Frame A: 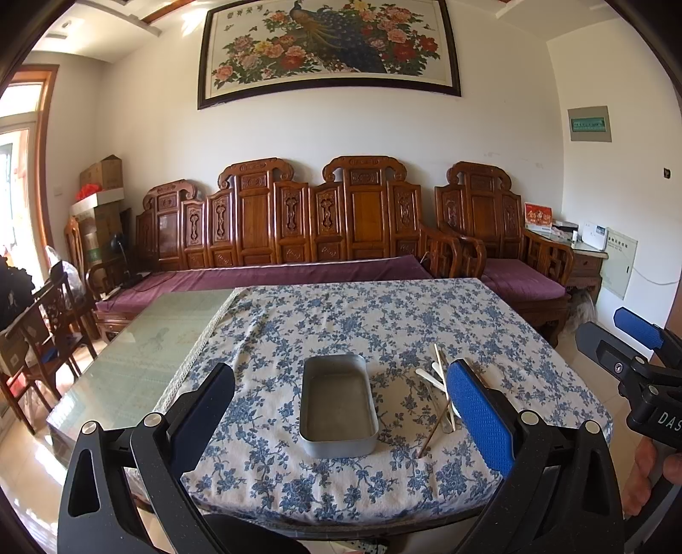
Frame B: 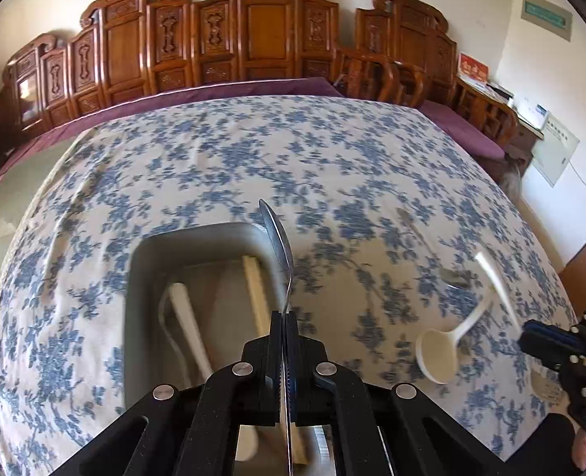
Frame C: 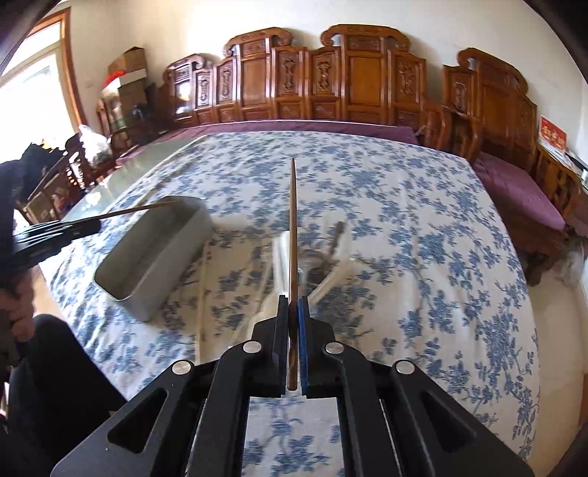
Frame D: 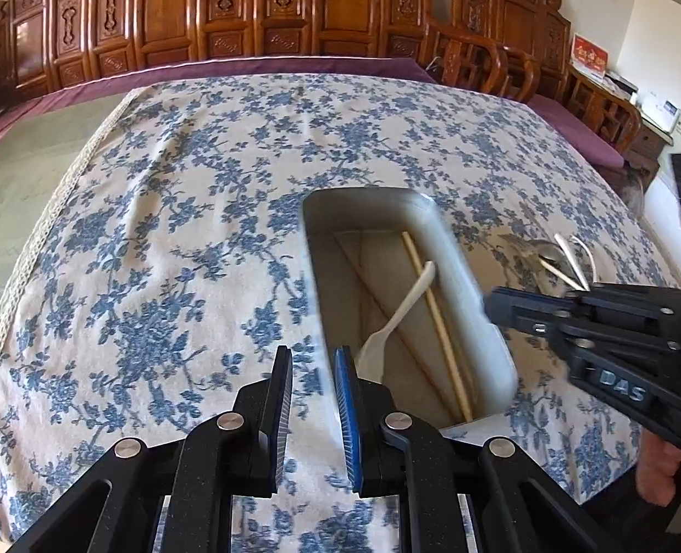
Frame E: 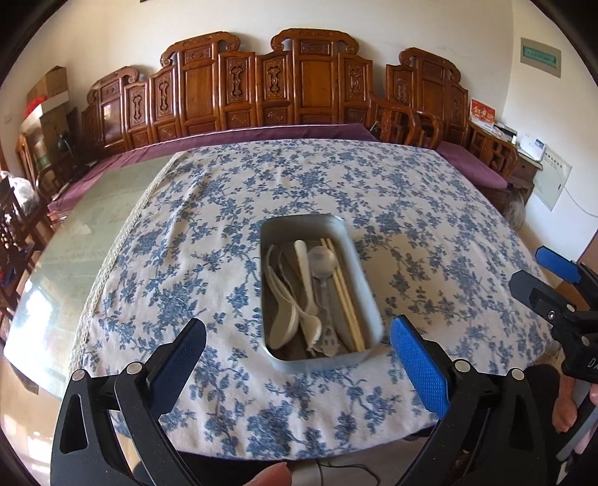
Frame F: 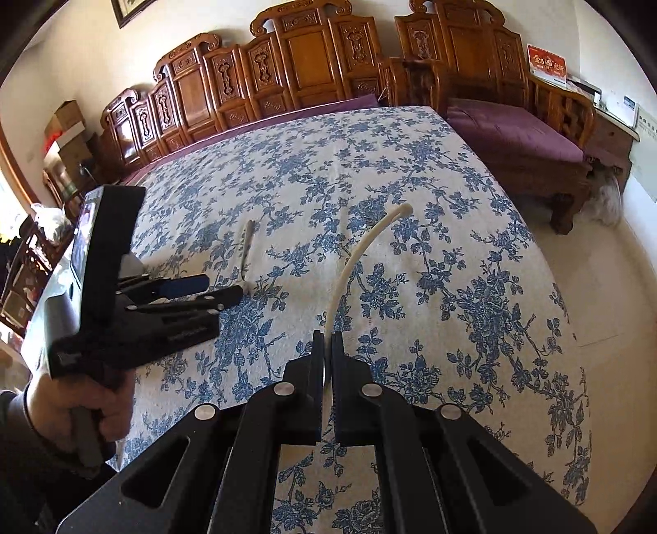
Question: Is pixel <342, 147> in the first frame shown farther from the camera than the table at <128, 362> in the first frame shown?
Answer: Yep

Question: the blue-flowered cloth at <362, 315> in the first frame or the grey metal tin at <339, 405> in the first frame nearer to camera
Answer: The grey metal tin

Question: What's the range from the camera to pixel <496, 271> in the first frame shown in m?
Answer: Roughly 1.30 m

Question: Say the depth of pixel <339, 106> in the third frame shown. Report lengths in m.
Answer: Roughly 1.11 m

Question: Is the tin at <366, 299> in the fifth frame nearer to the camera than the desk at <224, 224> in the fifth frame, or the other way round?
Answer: The tin

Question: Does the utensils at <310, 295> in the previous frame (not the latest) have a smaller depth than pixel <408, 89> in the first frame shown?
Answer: Yep

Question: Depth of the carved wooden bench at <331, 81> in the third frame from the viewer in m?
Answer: Roughly 1.05 m

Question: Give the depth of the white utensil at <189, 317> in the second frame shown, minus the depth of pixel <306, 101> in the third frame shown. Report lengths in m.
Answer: -0.97 m

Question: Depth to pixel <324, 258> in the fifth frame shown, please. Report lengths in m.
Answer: Roughly 0.33 m

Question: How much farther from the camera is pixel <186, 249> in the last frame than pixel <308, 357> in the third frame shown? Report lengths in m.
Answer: 0.26 m

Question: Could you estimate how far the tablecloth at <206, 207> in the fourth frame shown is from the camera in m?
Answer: Roughly 0.34 m

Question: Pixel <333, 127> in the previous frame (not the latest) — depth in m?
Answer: Roughly 1.17 m

